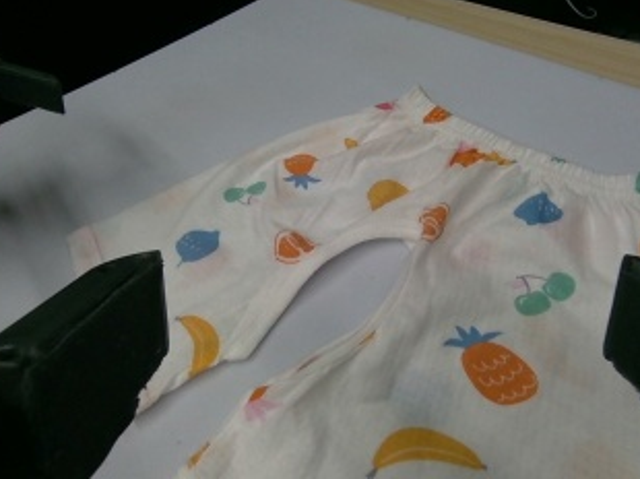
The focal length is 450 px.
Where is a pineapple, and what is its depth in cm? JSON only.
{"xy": [496, 366], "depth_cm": 20.5}
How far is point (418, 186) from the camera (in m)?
0.280
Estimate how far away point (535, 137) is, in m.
0.305
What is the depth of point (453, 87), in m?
0.361
